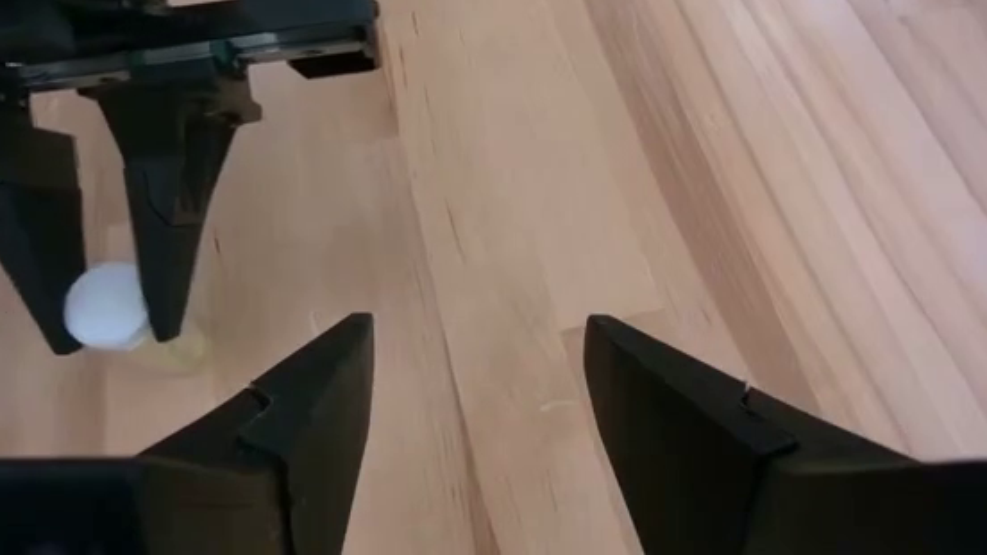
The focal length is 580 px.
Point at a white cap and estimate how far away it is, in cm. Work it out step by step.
Pixel: (104, 307)
Endpoints: (106, 264), (106, 350)
Span in pixels = 350 - 264 = 86 px
True span ≈ 2.7 cm
Depth = focal length · true span / span in pixels = 580 · 2.7 / 86 = 18.2 cm
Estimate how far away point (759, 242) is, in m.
0.257
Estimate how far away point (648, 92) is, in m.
0.287
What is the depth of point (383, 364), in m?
0.231
